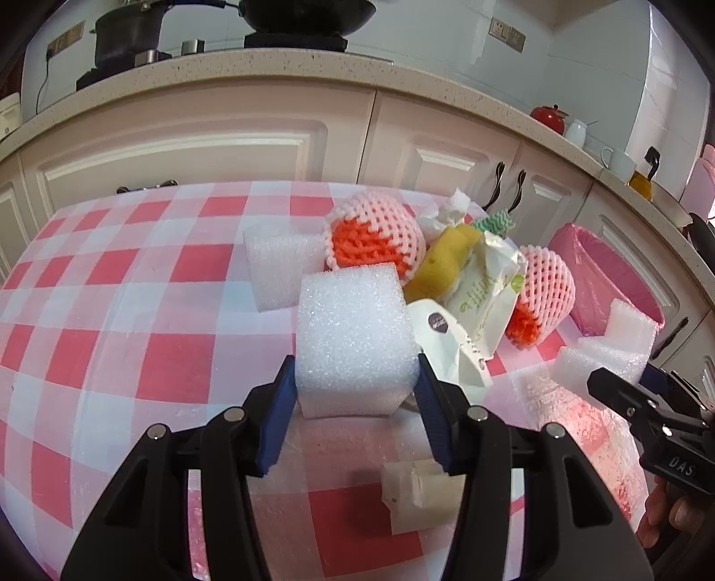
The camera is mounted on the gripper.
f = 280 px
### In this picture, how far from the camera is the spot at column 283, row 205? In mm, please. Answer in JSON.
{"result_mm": 323}

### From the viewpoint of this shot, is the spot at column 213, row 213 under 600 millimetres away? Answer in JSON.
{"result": true}

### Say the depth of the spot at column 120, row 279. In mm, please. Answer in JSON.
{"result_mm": 193}

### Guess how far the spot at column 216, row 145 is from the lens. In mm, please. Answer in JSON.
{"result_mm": 326}

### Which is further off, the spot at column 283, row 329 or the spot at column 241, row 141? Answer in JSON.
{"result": "spot at column 241, row 141"}

